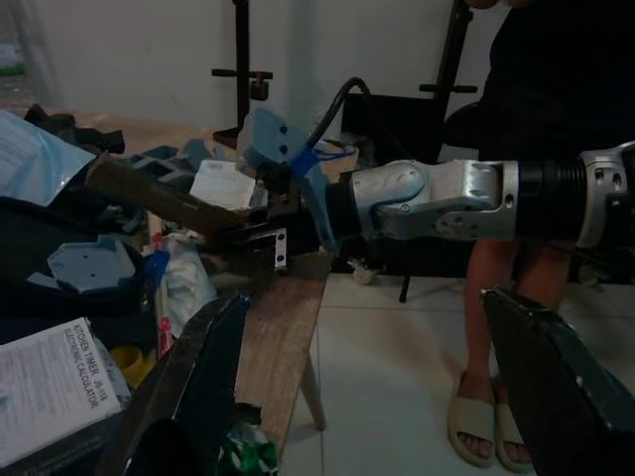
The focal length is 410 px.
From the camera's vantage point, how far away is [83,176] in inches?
13.97

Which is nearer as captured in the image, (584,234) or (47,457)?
(47,457)

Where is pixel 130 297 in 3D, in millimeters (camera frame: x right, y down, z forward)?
(-138, 44, 285)

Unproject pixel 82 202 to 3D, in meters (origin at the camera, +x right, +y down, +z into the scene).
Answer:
(-0.210, -0.029, 0.347)

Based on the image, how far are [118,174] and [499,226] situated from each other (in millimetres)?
276

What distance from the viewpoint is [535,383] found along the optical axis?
0.08 meters

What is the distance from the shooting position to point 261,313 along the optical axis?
31.4cm

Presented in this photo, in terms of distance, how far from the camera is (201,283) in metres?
0.32

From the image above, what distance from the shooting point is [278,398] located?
25.2 centimetres

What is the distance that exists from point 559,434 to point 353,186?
0.26m

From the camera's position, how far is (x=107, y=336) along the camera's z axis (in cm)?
26.4

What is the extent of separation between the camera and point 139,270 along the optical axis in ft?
0.97

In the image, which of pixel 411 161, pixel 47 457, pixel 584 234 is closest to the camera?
pixel 47 457

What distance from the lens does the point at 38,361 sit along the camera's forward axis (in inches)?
8.07

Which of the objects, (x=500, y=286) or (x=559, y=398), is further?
(x=500, y=286)

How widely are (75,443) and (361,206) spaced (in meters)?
0.23

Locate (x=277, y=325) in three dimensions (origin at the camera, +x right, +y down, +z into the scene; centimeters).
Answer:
(-3.5, 6.8, 30.5)

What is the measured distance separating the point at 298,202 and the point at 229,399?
237mm

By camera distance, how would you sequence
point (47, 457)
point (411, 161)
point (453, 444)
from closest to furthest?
1. point (47, 457)
2. point (411, 161)
3. point (453, 444)

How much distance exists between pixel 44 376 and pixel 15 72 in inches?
22.33

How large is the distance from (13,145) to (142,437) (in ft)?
1.23

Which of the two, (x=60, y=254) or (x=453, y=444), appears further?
(x=453, y=444)

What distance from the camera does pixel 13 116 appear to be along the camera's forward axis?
0.34 metres
